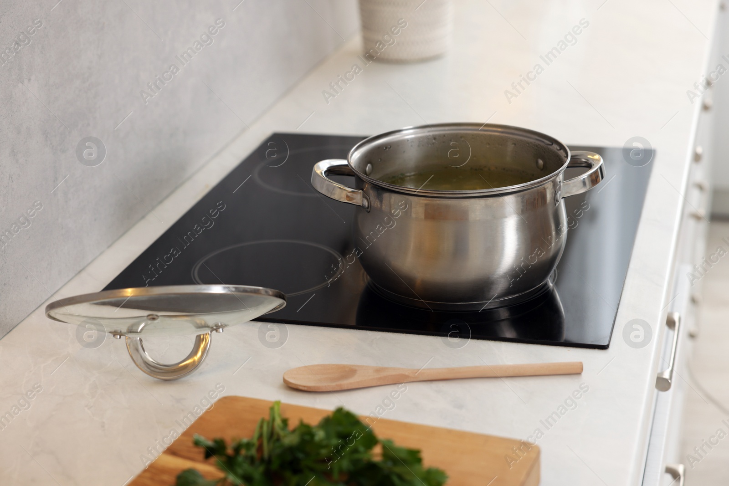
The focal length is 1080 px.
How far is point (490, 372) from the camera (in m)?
1.014
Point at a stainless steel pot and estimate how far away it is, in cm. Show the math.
Location: (458, 222)
Edge pixels: (322, 193), (604, 176)
Size in the image = √((604 - 322)² + (193 - 176)²) = 283 px
Physical size ≈ 28.5 cm
Depth = focal length · physical size / size in the image = 1080 · 28.5 / 283 = 108.8 cm
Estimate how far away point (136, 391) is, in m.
1.027
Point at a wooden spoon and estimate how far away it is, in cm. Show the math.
Location: (410, 375)
Edge pixels: (284, 379), (581, 368)
Size in the image = √((581 - 284)² + (379 - 368)²) = 297 px
Physical size ≈ 27.9 cm
Depth = focal length · physical size / size in the image = 1080 · 27.9 / 297 = 101.5 cm
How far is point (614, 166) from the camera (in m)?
1.439
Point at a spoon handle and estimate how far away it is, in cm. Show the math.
Location: (499, 370)
Edge pixels: (413, 376), (582, 365)
Size in the image = √((582 - 413)² + (376 - 365)²) = 169 px
Physical size ≈ 15.9 cm
Depth = focal length · physical size / size in the image = 1080 · 15.9 / 169 = 101.6 cm
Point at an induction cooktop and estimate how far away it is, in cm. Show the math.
Location: (319, 238)
Edge pixels: (144, 251), (625, 273)
Size in the image = √((625 - 144)² + (273 - 251)²) = 482 px
Physical size ≈ 55.7 cm
Depth = focal length · physical size / size in the image = 1080 · 55.7 / 482 = 124.8 cm
